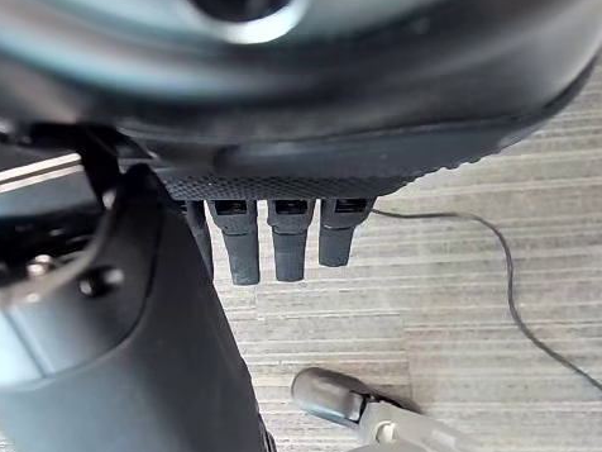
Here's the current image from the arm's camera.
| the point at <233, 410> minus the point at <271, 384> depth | -588 mm. |
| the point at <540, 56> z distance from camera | 61 mm. |
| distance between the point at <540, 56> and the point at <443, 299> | 637 mm. |
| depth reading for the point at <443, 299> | 648 mm. |
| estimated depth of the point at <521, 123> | 71 mm. |
